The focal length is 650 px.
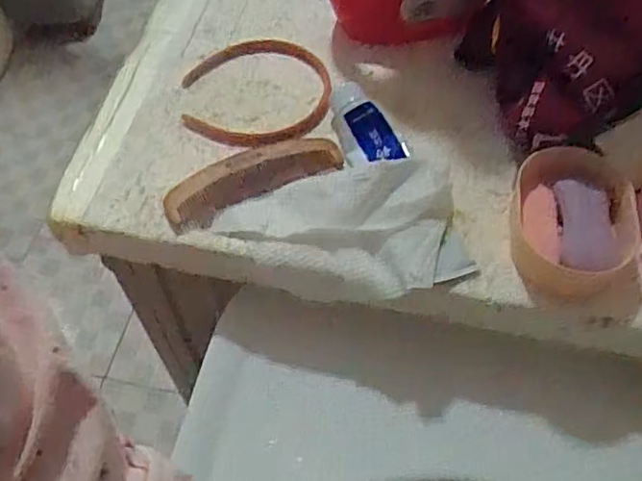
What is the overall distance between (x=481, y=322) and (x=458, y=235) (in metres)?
0.071

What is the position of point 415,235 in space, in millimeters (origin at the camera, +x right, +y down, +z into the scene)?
(73, -4, 504)

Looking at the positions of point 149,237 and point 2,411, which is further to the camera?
point 149,237

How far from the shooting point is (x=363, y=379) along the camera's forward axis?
544 mm

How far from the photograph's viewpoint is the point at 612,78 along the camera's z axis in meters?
0.481

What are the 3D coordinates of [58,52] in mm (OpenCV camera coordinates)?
(-764, -546, 1897)

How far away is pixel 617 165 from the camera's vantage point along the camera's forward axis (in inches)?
20.00

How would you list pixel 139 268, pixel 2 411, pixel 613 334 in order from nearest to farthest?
pixel 2 411 < pixel 613 334 < pixel 139 268

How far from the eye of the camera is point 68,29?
2.180m

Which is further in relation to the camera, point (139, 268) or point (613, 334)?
point (139, 268)

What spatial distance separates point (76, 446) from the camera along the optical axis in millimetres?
273

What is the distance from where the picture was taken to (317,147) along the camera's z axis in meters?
0.560

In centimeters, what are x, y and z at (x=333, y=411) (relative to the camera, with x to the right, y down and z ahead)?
(1.1, 14.0, 53.7)

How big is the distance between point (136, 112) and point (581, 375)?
447mm

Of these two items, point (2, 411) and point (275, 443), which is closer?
point (2, 411)

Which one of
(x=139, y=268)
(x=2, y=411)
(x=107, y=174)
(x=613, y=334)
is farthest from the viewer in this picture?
(x=139, y=268)

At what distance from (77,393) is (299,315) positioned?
28.3 centimetres

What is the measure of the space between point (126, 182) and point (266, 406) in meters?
0.223

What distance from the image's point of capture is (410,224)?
507mm

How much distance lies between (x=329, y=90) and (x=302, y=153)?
7.3cm

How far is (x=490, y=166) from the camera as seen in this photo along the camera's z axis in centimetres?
55.2

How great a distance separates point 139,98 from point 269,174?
164 mm

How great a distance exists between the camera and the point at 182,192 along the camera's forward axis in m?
0.547
